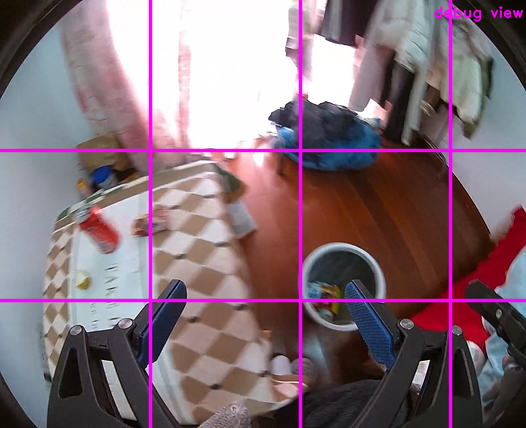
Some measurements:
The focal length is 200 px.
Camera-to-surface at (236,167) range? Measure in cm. 109.9 cm or so.
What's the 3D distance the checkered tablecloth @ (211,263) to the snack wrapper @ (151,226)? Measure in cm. About 15.2 cm.
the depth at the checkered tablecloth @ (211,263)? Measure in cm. It's roughly 34.9 cm from the lens.
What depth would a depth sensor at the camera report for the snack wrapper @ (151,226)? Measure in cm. Looks like 36.9 cm.
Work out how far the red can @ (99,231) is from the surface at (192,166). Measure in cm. Somewhere around 28.1 cm.
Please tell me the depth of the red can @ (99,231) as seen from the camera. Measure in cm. Estimated at 29.5 cm.
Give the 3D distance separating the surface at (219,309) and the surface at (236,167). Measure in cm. That's roughly 91.7 cm.
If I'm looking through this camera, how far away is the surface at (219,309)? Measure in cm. It's roughly 30.6 cm from the lens.
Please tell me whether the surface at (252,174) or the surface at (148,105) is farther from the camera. The surface at (252,174) sits farther back.
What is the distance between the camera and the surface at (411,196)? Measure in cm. The camera is 101.5 cm from the surface at (411,196).
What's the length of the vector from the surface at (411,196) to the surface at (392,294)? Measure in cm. 66.5 cm or so.
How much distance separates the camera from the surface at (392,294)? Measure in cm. About 72.0 cm from the camera.
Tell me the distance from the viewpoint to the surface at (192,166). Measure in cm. Maybe 48.1 cm.
